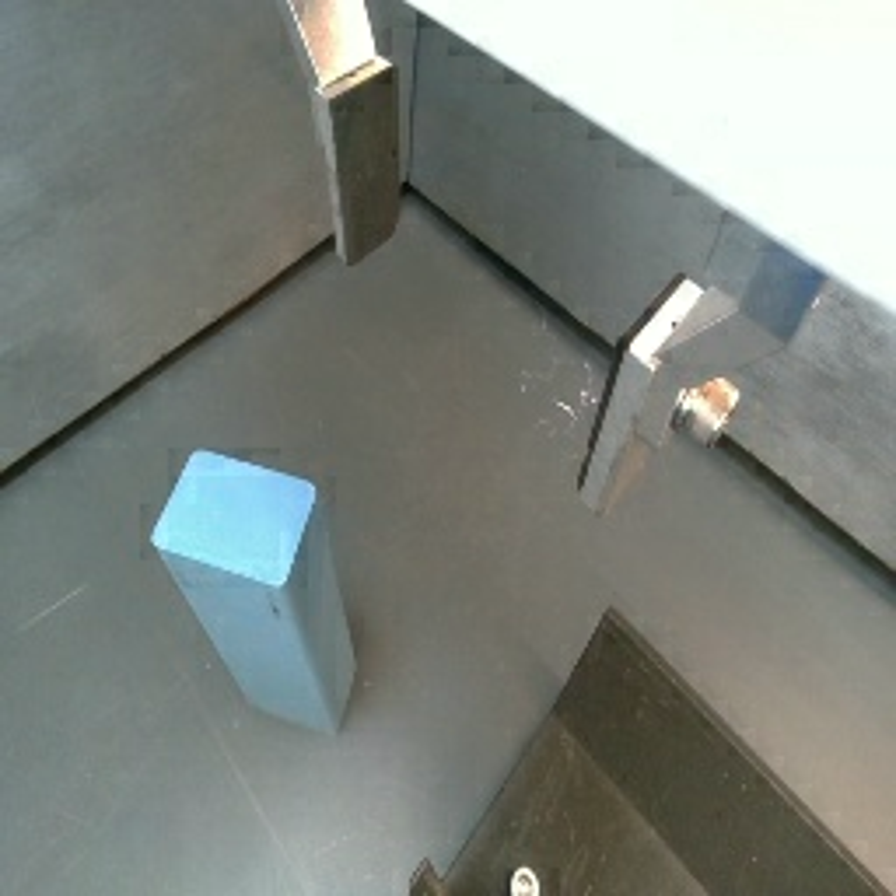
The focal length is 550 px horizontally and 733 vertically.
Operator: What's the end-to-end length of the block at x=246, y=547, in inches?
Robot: It measures roughly 4.1 inches.
